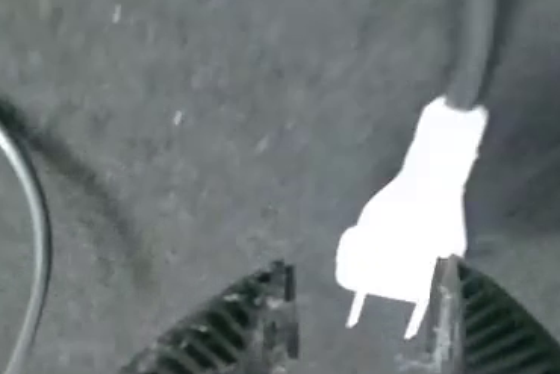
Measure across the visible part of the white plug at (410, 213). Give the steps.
Actual size ≈ 2.1 cm
Edge pixels: (376, 193), (466, 247)
Size in the image = √((466 − 376)² + (247 − 193)²) = 105 px
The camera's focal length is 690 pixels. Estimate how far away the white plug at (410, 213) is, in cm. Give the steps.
Distance from the camera = focal length × actual size / size in the image = 690 × 2.1 / 105 = 13.8 cm
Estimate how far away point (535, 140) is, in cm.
11.9
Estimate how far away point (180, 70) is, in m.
0.118
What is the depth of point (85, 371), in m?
0.179
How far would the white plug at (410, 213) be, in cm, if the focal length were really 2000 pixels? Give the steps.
Distance from the camera = focal length × actual size / size in the image = 2000 × 2.1 / 105 = 40.0 cm
